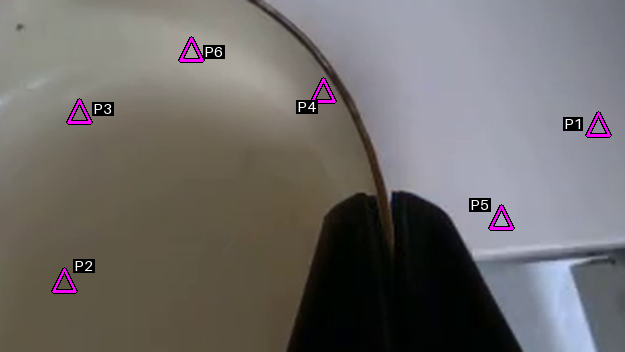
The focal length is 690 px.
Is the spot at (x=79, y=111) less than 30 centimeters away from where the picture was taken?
Yep.
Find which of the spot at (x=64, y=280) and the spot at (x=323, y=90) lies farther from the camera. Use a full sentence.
Between the spot at (x=64, y=280) and the spot at (x=323, y=90), the object deeper in the scene is the spot at (x=64, y=280).
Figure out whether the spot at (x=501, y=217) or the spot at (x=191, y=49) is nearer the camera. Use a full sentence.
Comparing the spot at (x=191, y=49) and the spot at (x=501, y=217), the smaller distance from the camera belongs to the spot at (x=191, y=49).
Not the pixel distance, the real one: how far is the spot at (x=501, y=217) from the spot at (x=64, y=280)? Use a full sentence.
The distance of the spot at (x=501, y=217) from the spot at (x=64, y=280) is about 12.6 centimeters.
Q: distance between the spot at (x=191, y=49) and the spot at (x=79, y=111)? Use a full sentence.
A straight line from the spot at (x=191, y=49) to the spot at (x=79, y=111) would be 3.4 centimeters long.
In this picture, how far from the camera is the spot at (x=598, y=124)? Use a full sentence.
The camera sees the spot at (x=598, y=124) at a depth of 21.2 centimeters.
